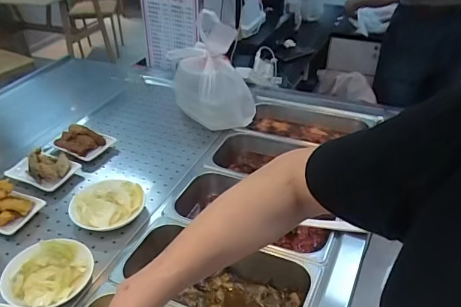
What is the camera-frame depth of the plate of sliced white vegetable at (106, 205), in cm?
78.6
